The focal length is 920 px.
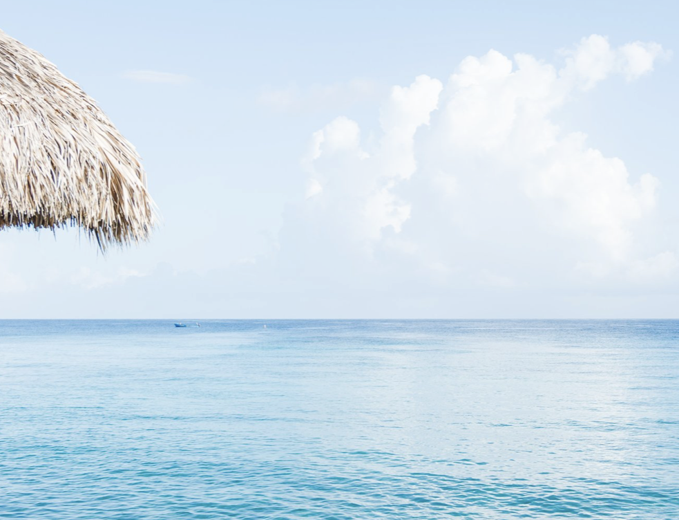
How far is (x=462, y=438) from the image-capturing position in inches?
756

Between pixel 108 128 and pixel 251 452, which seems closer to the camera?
pixel 108 128

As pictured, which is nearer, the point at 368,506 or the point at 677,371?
the point at 368,506

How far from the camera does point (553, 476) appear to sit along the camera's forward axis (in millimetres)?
15122

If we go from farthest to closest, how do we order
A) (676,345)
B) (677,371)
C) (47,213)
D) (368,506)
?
(676,345) → (677,371) → (368,506) → (47,213)

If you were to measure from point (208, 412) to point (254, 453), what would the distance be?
7135 millimetres

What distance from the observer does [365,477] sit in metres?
14.7

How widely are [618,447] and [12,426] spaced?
495 inches

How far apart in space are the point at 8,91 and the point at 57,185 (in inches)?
27.5

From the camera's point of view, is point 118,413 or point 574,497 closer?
point 574,497

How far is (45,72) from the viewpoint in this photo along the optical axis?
627 cm

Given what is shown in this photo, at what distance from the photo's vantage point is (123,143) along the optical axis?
632 centimetres

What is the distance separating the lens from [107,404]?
2548 cm

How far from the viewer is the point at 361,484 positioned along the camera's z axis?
1409 cm

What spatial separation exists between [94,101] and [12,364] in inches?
1652

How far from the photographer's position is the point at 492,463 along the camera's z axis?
16.2 metres

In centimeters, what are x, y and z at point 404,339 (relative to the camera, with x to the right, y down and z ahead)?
(539, 686, 8153)

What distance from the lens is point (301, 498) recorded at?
12881 millimetres

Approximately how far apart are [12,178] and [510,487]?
10.4m

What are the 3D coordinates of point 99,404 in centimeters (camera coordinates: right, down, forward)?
(-682, 409, 2563)

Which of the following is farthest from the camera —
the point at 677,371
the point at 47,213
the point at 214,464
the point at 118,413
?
the point at 677,371

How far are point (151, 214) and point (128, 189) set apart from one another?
25cm

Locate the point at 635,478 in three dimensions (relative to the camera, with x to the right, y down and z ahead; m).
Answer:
(4.50, 3.37, 15.15)
